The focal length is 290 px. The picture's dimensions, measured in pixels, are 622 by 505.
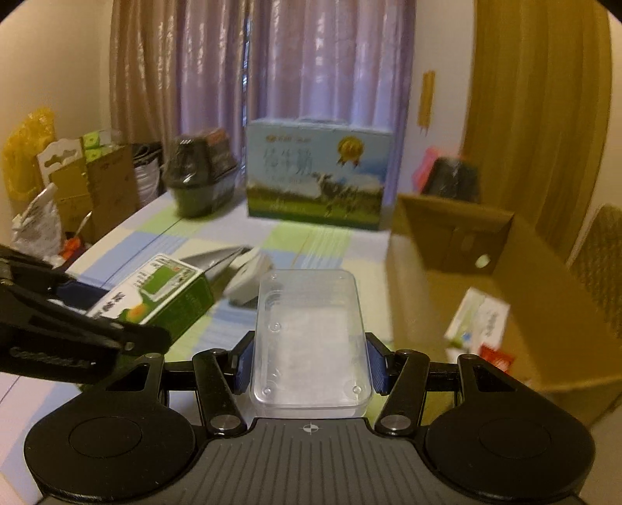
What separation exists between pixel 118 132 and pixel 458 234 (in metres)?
1.523

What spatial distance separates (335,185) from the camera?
1.740 feet

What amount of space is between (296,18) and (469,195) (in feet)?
4.244

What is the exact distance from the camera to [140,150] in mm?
1277

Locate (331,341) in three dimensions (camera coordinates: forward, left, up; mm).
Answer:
(125, -9, -32)

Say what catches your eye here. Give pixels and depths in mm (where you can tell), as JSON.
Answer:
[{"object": "clear plastic case", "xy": [311, 338]}, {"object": "open cardboard box", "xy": [501, 280], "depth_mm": 418}]

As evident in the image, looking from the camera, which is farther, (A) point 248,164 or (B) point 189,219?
(B) point 189,219

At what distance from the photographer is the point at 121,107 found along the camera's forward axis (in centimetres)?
133.5

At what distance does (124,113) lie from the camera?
4.495 ft

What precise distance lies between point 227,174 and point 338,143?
257 millimetres

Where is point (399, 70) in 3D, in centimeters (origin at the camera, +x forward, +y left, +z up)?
(110.7, -42.4, 93.9)

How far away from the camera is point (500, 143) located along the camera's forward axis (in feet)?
1.838

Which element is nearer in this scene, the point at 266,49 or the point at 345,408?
the point at 345,408

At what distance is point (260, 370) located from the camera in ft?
0.378

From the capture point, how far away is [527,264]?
0.345 m

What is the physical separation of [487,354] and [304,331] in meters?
0.250

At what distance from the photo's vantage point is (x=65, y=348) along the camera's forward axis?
7.4 centimetres

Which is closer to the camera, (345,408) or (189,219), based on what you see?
(345,408)
